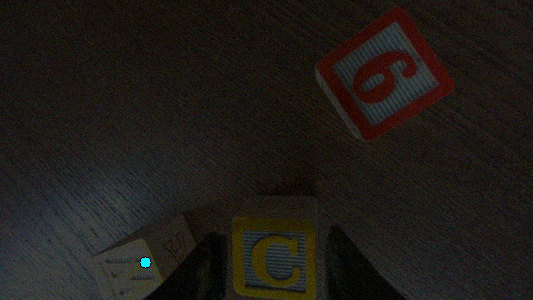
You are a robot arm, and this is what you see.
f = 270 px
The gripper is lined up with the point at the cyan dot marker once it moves 0.047 m to the left and 0.014 m down.
